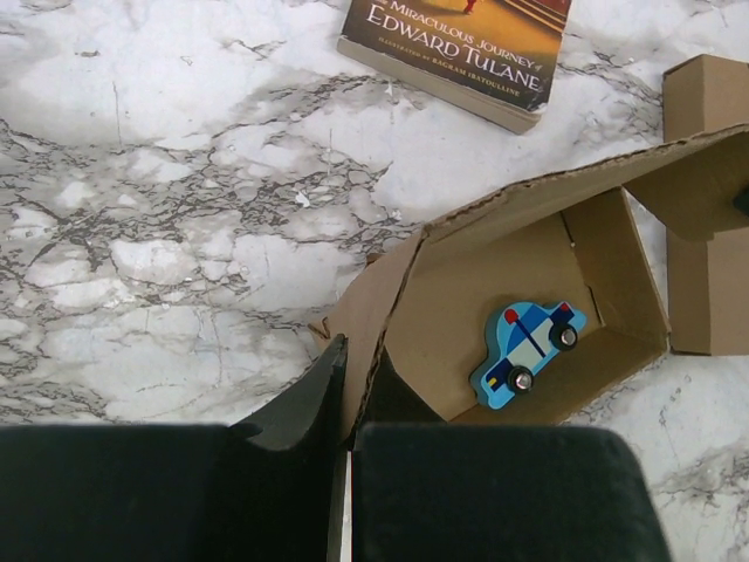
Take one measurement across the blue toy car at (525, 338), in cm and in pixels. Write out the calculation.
Real size ~ 7.5 cm
Endpoints: (474, 388), (563, 302)
Size in the image = sqrt((563 - 474)**2 + (388 - 302)**2) = 124 px
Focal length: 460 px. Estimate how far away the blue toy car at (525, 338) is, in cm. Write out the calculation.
Distance from the camera = focal length * real size / size in the image = 460 * 7.5 / 124 = 27.8 cm
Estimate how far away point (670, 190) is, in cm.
21.3
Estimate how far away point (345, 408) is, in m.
0.088
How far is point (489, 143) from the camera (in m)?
0.290
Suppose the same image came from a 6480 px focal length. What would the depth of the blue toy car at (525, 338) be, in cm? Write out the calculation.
Distance from the camera = focal length * real size / size in the image = 6480 * 7.5 / 124 = 391.9 cm
